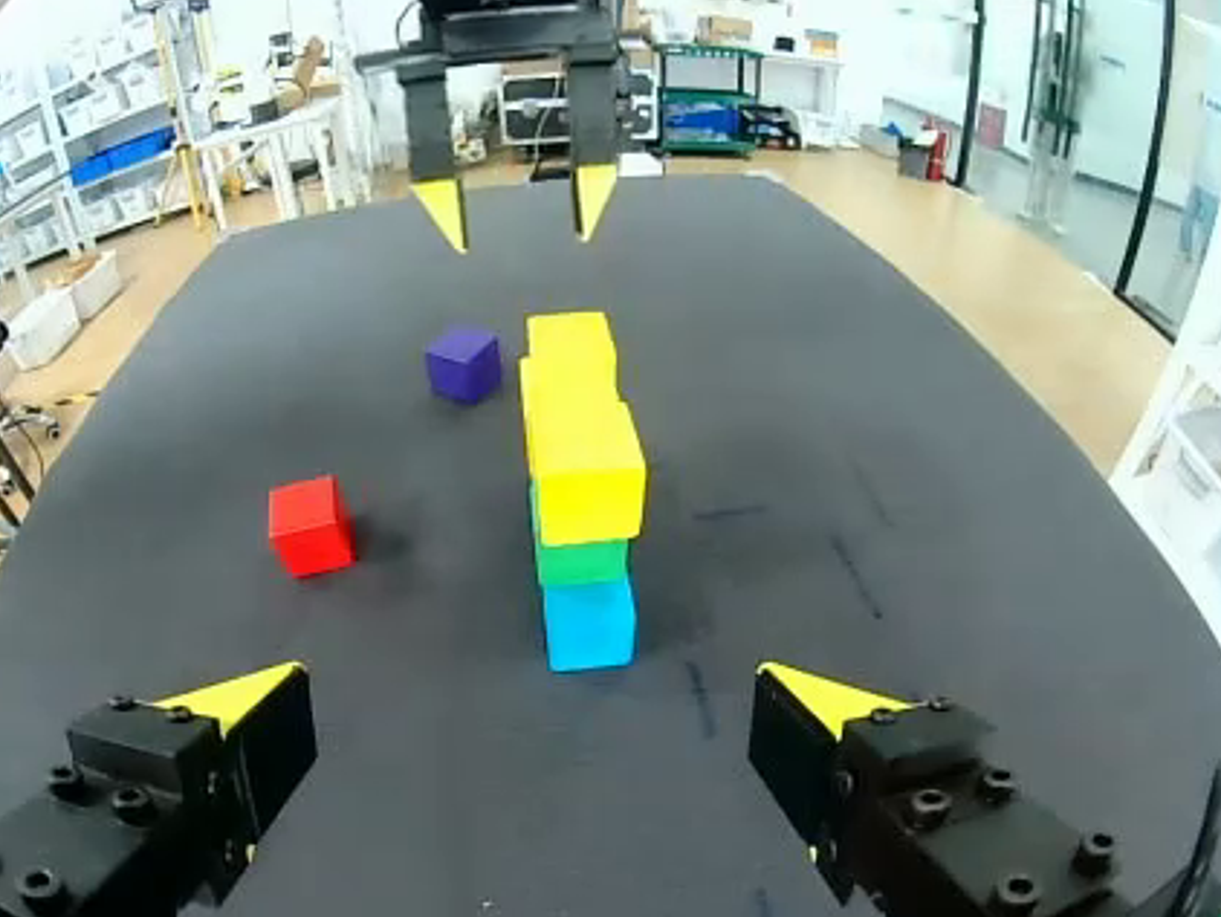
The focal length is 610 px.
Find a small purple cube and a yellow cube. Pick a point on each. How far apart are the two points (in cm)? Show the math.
Small purple cube: at (461, 363), depth ≈ 32.4 cm
Yellow cube: at (583, 452), depth ≈ 17.1 cm
Difference across the image ≈ 7.6 cm
Depth difference = 32.4 - 17.1 = 15.3 cm
Distance = √(difference across the image² + depth difference²) = √(7.6² + 15.3²) = 17.1 cm
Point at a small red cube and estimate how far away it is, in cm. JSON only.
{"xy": [313, 536], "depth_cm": 24.0}
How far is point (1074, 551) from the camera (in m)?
0.230
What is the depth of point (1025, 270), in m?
2.316
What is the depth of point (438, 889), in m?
0.155
